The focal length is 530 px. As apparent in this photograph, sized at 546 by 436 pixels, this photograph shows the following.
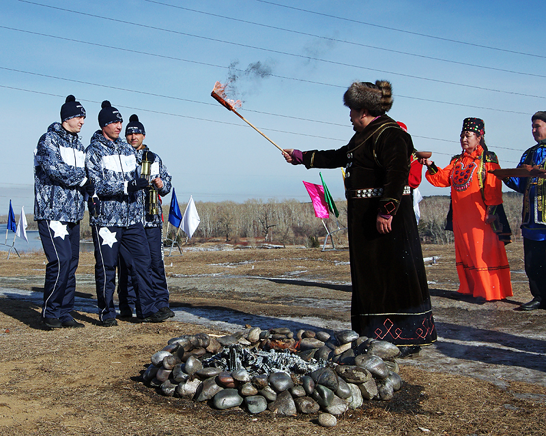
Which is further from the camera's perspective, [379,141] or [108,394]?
[379,141]

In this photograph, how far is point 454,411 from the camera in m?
3.18

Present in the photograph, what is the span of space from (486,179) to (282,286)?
398 cm

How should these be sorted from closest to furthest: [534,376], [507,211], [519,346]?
[534,376]
[519,346]
[507,211]

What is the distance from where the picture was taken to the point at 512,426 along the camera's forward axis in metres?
2.92

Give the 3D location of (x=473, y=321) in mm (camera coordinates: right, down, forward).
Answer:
(2309, 1196, 6152)

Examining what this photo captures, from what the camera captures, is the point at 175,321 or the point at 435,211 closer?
the point at 175,321

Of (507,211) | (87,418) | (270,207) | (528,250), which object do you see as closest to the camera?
(87,418)

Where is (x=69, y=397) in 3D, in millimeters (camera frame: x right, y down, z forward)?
(-1330, 1172, 3484)

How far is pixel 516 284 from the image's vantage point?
28.7ft

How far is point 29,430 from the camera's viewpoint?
2898 millimetres

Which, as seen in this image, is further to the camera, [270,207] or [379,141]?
[270,207]

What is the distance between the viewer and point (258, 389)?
11.0 feet

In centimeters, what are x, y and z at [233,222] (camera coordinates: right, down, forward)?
(-400, 41, 5341)

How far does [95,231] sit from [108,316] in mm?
964

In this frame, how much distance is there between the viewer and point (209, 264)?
660 inches

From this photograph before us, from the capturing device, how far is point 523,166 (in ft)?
21.5

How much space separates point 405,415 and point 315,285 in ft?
21.7

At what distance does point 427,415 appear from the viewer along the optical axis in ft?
10.2

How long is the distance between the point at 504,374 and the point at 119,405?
2744 mm

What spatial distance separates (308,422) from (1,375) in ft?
8.00

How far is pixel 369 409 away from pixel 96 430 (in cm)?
158

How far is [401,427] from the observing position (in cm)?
294
